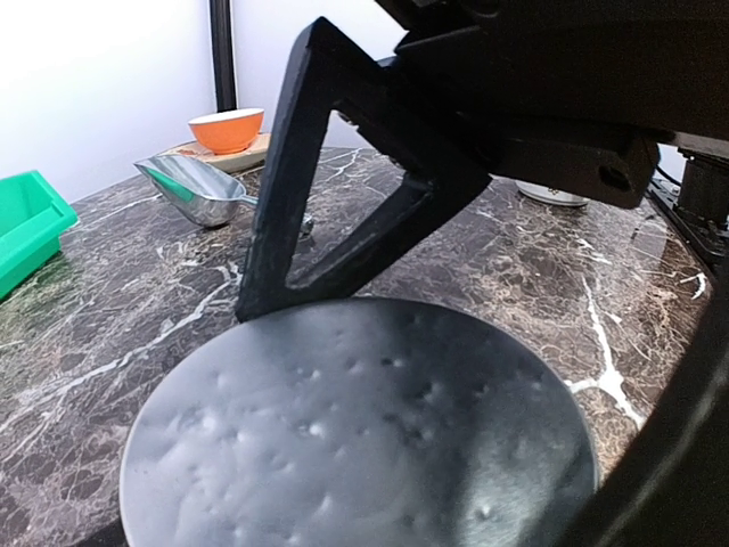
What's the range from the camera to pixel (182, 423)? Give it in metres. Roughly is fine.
About 0.06 m from the camera.
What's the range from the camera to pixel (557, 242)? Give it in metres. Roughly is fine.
About 0.28 m from the camera.
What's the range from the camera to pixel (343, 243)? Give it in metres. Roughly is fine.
About 0.11 m from the camera.
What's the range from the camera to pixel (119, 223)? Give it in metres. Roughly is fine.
About 0.35 m from the camera.
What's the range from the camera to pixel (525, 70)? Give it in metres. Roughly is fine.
About 0.06 m from the camera.
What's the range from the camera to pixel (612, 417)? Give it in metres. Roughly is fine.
About 0.13 m from the camera.
